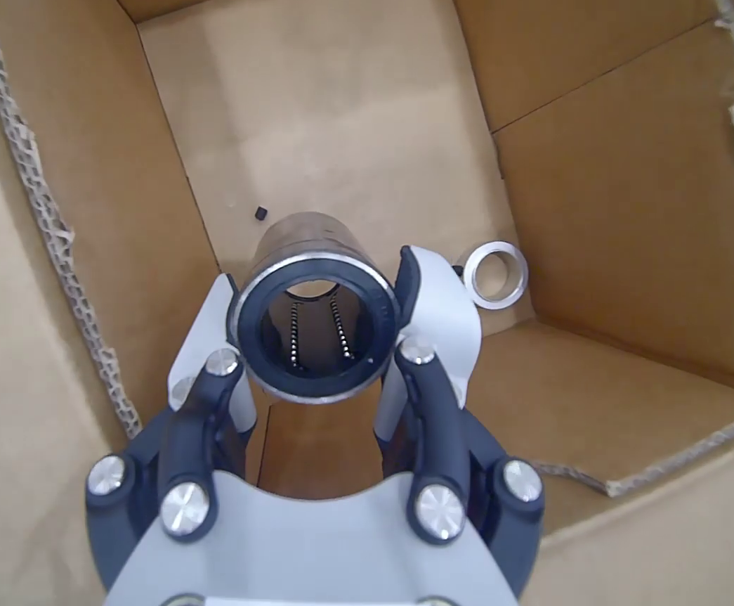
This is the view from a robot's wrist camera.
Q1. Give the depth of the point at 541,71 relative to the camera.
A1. Around 185 millimeters

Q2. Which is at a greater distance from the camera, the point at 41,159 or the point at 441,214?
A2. The point at 441,214

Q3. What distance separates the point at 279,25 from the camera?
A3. Around 202 millimeters

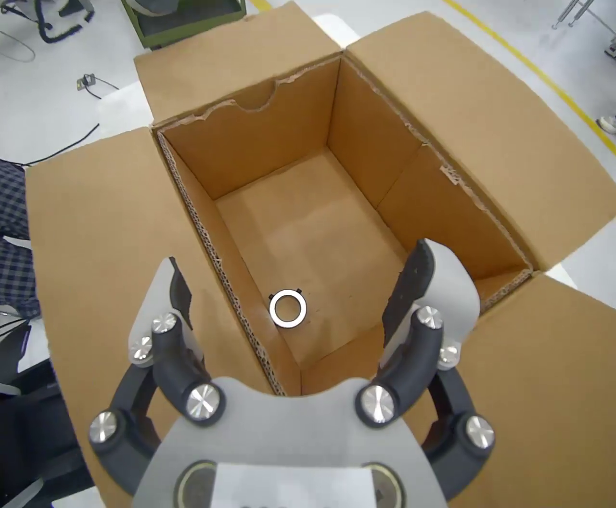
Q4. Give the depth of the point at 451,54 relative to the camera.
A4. Around 225 millimeters

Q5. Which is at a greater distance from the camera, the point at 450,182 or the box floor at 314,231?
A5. The box floor at 314,231

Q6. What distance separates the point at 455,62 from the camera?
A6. Around 222 millimeters

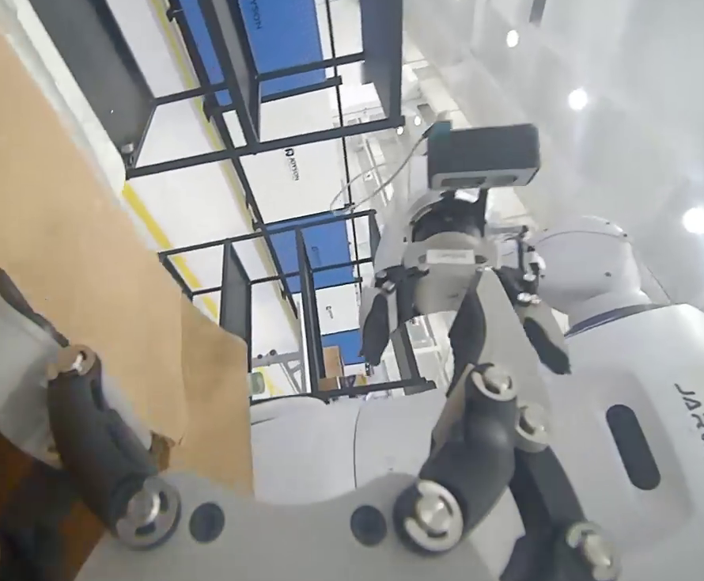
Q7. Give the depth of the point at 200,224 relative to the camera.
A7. Around 2539 millimeters

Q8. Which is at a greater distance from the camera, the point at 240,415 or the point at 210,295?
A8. The point at 210,295

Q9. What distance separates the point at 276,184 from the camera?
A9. Around 3602 millimeters

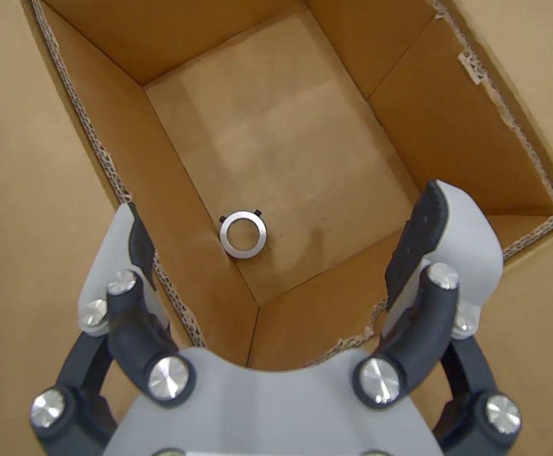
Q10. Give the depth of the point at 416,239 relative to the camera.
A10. Around 90 millimeters

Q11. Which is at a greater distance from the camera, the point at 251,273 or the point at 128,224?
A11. The point at 251,273

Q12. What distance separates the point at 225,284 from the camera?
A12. Around 252 millimeters

